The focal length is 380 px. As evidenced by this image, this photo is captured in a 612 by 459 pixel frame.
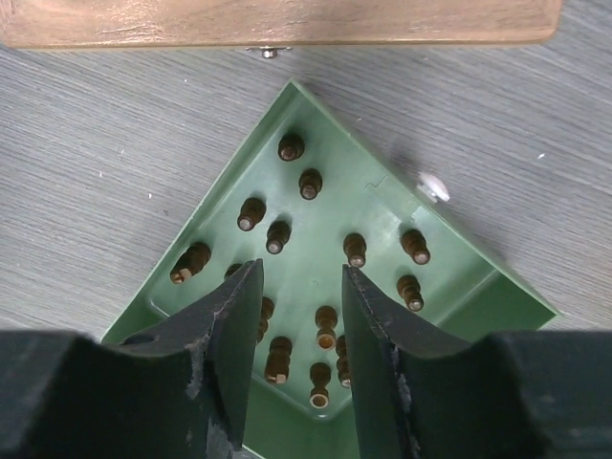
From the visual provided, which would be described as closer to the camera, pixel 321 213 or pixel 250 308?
pixel 250 308

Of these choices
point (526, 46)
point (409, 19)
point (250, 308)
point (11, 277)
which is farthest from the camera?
point (11, 277)

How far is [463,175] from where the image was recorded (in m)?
0.233

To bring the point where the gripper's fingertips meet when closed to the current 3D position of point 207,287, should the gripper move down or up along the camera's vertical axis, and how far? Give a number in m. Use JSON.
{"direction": "down", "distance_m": 0.024}

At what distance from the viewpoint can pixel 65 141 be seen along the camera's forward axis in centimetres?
23.9

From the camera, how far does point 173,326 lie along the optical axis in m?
0.084

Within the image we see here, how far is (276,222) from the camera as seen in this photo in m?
0.249

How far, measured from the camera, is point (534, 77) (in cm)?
21.1

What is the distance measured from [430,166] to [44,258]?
0.910 ft

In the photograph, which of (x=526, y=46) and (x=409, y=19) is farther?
(x=526, y=46)

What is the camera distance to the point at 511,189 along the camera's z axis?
0.234 meters

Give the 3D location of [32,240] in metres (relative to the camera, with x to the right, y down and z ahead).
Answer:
(-0.197, 0.008, 0.265)

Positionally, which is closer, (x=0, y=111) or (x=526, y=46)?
(x=526, y=46)

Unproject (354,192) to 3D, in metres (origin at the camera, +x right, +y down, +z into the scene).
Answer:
(0.030, -0.023, 0.240)

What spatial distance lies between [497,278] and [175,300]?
0.224m

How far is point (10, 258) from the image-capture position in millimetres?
271

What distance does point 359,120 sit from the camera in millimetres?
225

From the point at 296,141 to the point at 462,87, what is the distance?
0.330 feet

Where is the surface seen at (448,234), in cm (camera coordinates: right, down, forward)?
(9.3, 0.4, 24.6)

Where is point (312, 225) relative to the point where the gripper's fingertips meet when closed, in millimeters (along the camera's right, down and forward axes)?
(6, -21, 99)

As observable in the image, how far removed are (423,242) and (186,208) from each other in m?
0.155

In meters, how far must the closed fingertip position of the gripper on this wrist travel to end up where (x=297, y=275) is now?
0.114

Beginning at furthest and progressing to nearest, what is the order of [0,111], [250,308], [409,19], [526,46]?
[0,111] → [526,46] → [409,19] → [250,308]

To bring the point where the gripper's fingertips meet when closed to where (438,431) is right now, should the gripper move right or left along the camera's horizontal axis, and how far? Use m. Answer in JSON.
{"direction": "right", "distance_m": 0.021}

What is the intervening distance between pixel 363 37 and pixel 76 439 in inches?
7.78

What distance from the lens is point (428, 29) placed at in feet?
0.605

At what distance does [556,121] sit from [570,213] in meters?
0.061
